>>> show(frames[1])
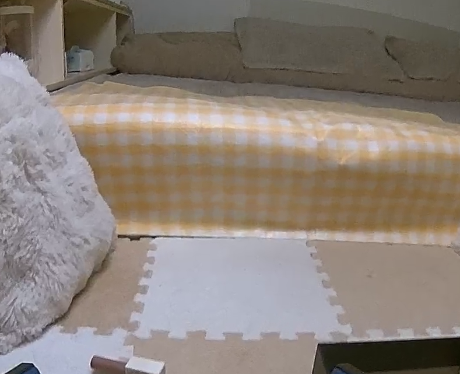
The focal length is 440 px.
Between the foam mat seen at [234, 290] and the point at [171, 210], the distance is 22 centimetres.
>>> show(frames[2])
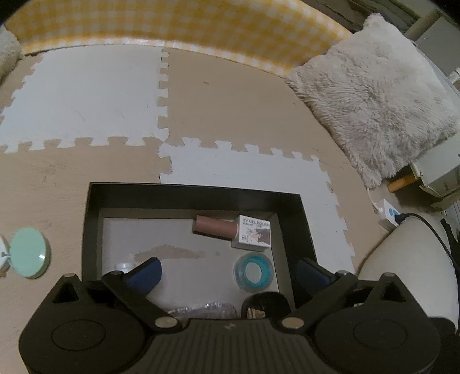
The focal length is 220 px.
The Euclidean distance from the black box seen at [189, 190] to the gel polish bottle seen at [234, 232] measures 7 centimetres.
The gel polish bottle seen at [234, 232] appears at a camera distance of 22 centimetres.
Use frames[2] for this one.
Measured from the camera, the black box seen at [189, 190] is 18 centimetres away.
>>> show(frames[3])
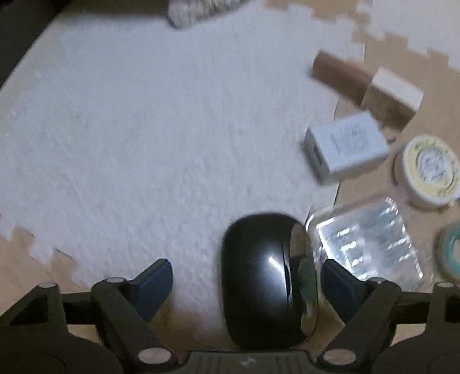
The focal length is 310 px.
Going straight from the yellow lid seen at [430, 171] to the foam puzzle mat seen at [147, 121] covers 21 centimetres.
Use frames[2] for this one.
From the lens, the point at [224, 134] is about 30 centimetres away.
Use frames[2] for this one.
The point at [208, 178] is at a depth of 26 centimetres.
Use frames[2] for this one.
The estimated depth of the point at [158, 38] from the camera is 34 centimetres.
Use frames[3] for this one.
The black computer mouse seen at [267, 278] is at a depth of 15 centimetres.
